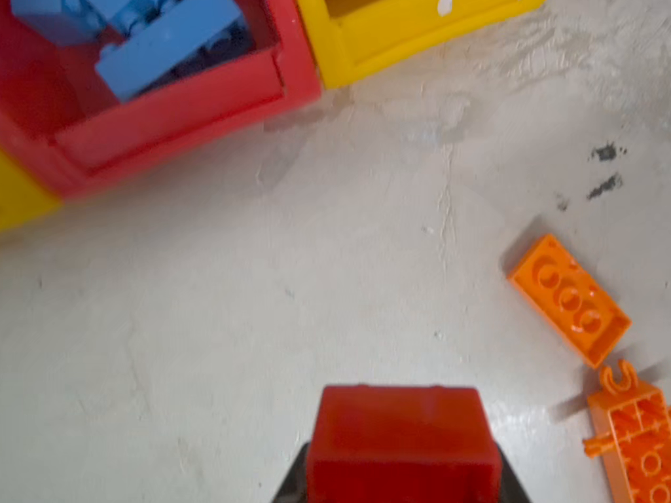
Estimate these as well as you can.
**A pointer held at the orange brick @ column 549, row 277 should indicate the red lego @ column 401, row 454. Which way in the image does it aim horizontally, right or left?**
left

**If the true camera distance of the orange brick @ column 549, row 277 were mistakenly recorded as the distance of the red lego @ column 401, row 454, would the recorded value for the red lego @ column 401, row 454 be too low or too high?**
too high

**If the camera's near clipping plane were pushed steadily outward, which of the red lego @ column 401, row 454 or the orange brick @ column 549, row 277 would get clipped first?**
the red lego

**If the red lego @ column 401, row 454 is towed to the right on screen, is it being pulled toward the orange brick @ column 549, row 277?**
yes

